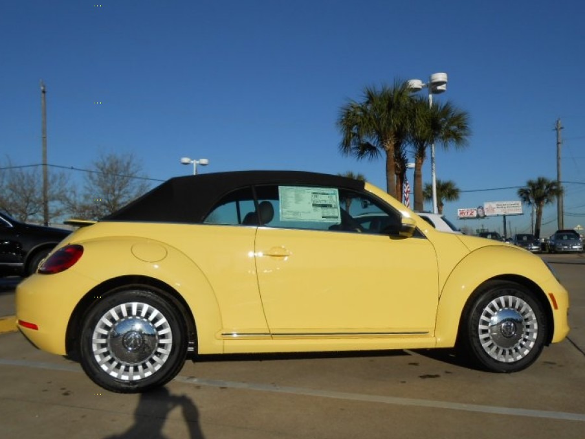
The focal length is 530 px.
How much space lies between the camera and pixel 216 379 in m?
4.16

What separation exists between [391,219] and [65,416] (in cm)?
276

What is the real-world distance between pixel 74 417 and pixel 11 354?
2.03 m

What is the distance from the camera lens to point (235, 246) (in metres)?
3.92

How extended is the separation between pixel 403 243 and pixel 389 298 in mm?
456

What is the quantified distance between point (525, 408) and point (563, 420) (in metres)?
0.25

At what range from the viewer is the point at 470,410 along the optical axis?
349cm

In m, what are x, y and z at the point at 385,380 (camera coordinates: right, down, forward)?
(0.74, 1.28, 4.17)

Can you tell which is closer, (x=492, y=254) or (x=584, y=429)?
(x=584, y=429)

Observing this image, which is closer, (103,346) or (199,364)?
(103,346)

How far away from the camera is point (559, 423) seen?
3286 millimetres

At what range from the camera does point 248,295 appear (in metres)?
3.87

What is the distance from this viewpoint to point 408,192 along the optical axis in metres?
18.6

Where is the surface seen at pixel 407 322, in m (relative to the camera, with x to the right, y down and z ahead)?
(0.89, 0.80, 4.08)

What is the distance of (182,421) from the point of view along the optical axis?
3.29 m

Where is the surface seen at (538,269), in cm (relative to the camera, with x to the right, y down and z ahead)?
(202, 41, 431)

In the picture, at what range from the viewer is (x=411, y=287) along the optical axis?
408cm

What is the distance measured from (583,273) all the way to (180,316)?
13.6 metres

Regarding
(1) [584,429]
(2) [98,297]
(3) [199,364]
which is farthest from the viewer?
(3) [199,364]

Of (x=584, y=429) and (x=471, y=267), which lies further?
(x=471, y=267)

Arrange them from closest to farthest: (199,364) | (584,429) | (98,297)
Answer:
1. (584,429)
2. (98,297)
3. (199,364)

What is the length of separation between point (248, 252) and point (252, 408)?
1.09 metres

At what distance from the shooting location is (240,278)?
3.87 meters
